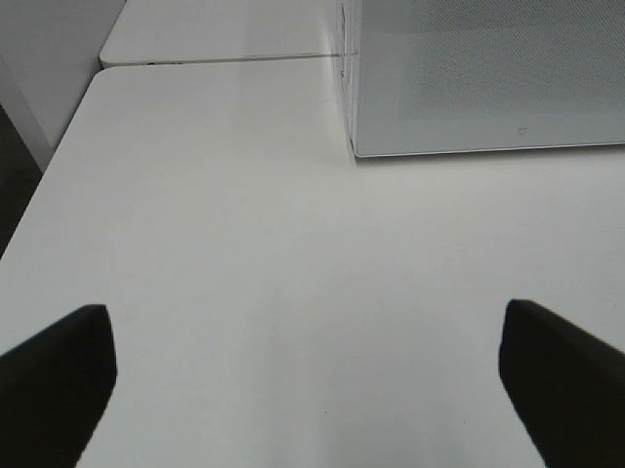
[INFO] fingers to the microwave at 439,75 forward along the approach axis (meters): 0.349
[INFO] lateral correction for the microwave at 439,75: right
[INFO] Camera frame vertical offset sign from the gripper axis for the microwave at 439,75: up
